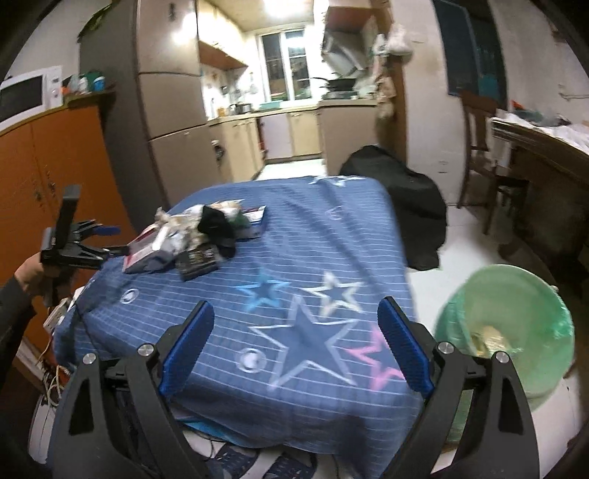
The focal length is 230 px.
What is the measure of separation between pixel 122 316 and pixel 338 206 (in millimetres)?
416

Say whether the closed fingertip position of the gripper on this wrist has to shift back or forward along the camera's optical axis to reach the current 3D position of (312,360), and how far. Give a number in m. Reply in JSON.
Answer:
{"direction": "forward", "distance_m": 0.056}

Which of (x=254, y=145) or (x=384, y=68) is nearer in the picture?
(x=384, y=68)

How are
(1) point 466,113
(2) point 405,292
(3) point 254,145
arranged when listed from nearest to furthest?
(2) point 405,292 < (1) point 466,113 < (3) point 254,145

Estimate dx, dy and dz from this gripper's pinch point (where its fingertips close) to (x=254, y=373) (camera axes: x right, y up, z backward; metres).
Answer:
(-0.039, -0.081, -0.049)

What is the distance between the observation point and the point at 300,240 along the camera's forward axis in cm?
34.7

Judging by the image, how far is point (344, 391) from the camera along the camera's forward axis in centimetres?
15.5

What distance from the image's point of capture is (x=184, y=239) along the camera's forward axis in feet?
1.084

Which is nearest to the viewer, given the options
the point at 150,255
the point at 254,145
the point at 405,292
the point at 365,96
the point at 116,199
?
the point at 405,292

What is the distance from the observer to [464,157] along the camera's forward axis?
123.2 cm

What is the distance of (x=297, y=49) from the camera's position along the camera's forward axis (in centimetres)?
251.2

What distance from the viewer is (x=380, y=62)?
41.80 inches

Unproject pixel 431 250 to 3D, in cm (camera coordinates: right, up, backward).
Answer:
(68.7, -3.3, -99.9)

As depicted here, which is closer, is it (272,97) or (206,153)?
(206,153)

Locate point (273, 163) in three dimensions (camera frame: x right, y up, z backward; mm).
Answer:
(-336, 1157, -3095)

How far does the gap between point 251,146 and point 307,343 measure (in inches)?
99.45

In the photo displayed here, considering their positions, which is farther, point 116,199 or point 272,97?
point 272,97

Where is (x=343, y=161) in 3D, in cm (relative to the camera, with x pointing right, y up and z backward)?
(36.0, 63.9, -164.0)

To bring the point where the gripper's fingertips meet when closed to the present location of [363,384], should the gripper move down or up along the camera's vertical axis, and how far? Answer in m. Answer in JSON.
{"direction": "down", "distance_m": 0.082}

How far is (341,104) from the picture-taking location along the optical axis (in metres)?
1.389

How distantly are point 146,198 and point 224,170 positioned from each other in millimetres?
892

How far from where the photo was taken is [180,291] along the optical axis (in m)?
0.282

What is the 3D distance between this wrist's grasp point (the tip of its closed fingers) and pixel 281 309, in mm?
118

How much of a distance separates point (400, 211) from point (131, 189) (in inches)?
54.27

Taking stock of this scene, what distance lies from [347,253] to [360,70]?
2.259m

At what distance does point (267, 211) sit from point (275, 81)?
11.282 feet

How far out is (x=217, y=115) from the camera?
2.479m
